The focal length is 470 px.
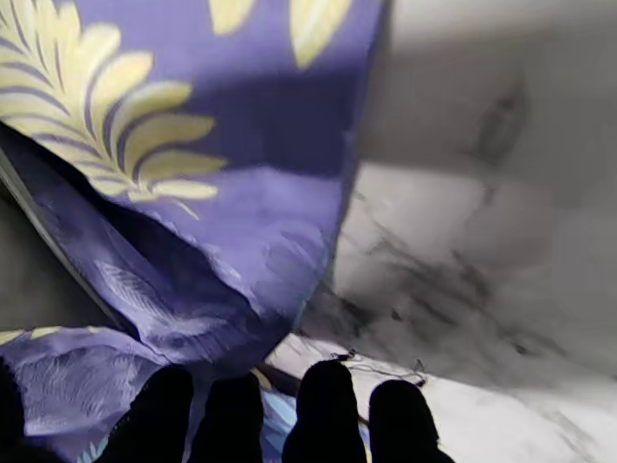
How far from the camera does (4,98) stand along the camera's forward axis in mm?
121

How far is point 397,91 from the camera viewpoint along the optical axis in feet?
0.280

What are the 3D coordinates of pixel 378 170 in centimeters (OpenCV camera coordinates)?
(1.3, -1.2, 10.2)

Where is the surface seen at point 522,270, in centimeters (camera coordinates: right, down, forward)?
(4.3, 0.8, 10.9)

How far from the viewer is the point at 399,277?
0.130 metres

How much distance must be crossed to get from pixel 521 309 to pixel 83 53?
0.114m

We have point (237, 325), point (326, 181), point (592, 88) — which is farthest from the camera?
point (237, 325)

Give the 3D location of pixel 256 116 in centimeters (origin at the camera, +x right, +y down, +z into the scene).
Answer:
(-1.1, -2.2, 9.3)

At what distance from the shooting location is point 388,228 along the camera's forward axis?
0.115 metres

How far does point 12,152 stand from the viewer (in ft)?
0.406

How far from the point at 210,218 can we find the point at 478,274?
0.063m

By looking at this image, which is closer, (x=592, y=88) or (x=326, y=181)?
(x=592, y=88)

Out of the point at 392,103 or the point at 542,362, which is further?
the point at 542,362

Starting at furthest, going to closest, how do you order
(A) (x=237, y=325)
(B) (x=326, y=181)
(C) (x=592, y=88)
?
(A) (x=237, y=325) → (B) (x=326, y=181) → (C) (x=592, y=88)

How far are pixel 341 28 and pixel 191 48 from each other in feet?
0.092

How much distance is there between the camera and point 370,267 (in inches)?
5.16

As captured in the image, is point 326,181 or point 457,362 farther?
point 457,362

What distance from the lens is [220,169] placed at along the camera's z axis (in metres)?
0.107

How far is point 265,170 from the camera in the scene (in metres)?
0.102

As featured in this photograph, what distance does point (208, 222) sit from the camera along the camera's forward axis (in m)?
0.119

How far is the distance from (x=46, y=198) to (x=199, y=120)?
63 mm
